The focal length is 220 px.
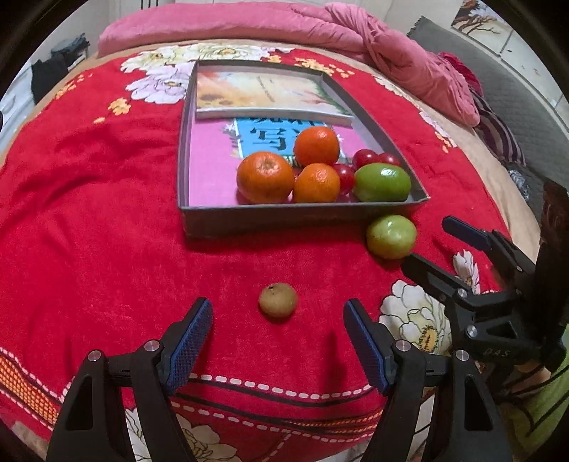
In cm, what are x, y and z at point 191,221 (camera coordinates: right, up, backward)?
(-5.5, 1.3, -12.7)

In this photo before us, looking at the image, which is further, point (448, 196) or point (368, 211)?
point (448, 196)

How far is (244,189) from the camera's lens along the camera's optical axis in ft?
0.480

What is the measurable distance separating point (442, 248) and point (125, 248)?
0.979 feet

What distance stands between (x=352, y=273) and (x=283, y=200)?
7.7cm

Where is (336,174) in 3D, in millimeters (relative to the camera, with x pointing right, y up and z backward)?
(41, 51, -152)

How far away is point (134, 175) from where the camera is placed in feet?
0.520

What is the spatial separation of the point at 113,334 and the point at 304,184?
16.4 cm

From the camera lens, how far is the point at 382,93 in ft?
1.150

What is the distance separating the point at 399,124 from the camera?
0.305 metres

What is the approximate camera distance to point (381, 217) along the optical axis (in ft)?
0.570

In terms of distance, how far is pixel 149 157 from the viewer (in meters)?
0.167

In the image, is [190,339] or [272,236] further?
[272,236]

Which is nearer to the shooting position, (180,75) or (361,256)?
(361,256)

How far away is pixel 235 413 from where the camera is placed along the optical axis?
0.338 feet

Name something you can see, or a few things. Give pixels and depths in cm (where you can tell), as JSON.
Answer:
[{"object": "small brown fruit", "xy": [277, 299], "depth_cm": 12.9}, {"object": "tray", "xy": [183, 142]}, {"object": "red bedspread", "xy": [89, 213]}]

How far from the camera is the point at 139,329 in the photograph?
0.108 m

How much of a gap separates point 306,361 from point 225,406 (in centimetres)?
6.0
